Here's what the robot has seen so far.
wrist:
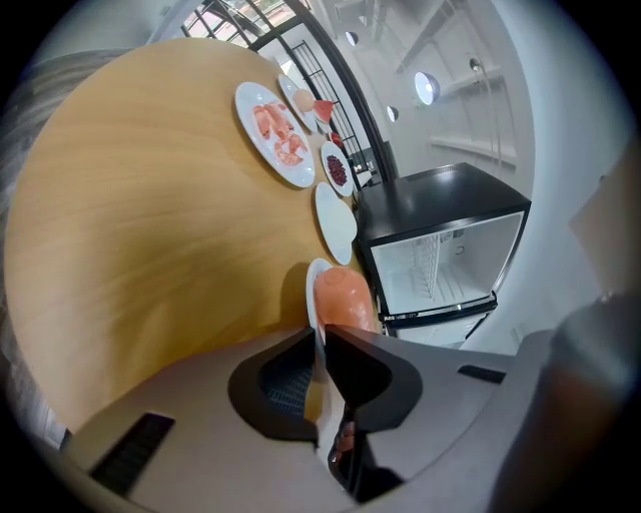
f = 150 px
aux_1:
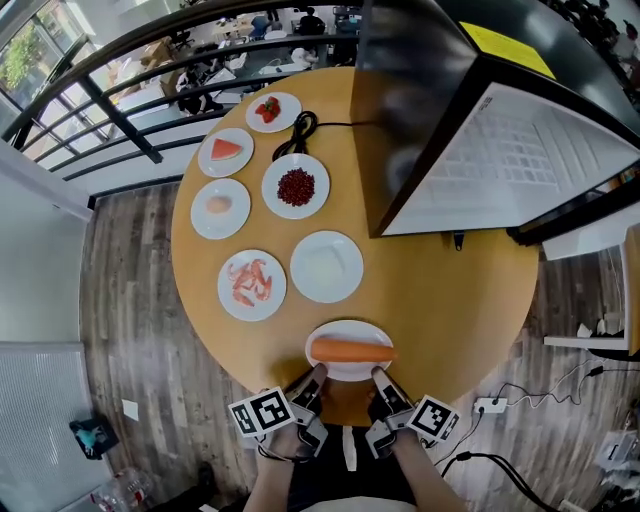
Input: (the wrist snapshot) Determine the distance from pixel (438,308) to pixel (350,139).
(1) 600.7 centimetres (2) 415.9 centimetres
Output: 1
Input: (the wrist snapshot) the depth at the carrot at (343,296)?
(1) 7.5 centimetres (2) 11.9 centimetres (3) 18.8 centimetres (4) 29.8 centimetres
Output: 2
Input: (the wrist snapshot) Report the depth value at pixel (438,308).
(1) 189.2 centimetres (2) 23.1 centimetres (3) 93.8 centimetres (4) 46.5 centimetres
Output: 4
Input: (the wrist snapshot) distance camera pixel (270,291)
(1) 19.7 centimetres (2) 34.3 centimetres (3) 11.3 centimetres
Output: 3
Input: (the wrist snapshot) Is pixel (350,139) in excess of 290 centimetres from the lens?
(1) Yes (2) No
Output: 1
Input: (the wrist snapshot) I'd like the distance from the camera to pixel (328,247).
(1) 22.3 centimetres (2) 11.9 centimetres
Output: 1
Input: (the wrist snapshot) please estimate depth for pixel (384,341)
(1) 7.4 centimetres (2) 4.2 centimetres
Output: 1
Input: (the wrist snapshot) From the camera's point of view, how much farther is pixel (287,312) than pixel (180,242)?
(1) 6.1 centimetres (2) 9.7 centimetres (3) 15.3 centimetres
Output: 1
